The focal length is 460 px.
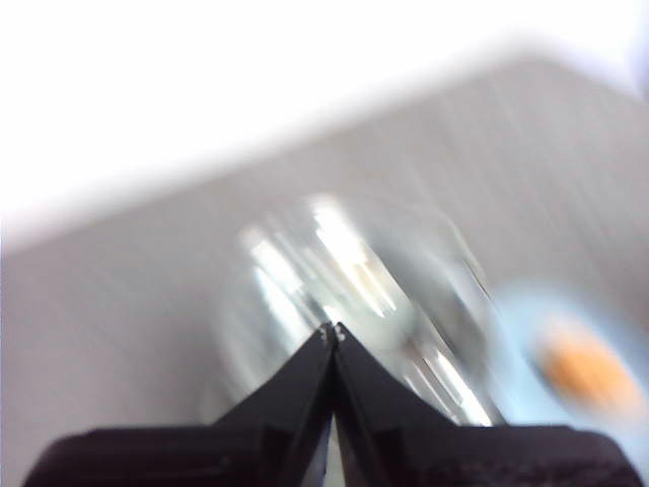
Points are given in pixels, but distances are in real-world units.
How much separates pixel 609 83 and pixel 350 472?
3.367 feet

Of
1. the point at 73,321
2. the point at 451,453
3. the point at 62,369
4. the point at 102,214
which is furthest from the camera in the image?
the point at 102,214

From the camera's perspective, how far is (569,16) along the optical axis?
1.05 meters

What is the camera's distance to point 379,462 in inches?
2.70

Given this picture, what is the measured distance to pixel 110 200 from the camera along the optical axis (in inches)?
29.36

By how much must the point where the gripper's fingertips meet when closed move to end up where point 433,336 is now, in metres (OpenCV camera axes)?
(0.103, 0.067, 0.337)

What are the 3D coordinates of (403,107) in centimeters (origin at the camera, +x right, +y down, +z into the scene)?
(13.6, -26.2, 88.2)

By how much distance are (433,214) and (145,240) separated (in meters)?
0.43

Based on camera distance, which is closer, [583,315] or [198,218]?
[583,315]

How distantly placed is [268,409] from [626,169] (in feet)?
2.70

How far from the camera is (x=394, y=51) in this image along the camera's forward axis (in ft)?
3.06

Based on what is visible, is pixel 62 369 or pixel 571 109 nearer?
pixel 62 369

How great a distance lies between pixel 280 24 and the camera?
771 millimetres

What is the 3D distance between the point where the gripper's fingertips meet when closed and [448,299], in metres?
0.34

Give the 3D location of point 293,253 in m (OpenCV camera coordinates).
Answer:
(-0.040, 0.009, 0.476)

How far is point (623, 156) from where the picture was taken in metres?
0.76

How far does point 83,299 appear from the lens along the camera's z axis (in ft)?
2.00

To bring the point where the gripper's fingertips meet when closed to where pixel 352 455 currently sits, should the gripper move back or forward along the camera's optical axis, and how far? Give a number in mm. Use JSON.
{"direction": "back", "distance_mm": 38}

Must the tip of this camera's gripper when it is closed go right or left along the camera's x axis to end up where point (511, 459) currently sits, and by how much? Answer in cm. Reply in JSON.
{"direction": "right", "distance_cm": 2.0}

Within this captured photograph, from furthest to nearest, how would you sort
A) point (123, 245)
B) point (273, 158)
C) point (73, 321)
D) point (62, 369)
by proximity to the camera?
1. point (273, 158)
2. point (123, 245)
3. point (73, 321)
4. point (62, 369)

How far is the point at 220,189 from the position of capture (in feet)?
2.46

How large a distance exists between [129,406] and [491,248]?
49.3 centimetres

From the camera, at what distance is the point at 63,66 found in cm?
63.3

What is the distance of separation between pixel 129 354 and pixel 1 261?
0.29m

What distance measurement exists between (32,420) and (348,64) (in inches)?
29.79

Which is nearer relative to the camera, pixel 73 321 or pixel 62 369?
pixel 62 369

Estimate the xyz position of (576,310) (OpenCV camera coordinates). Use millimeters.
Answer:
(295, 81, 559)
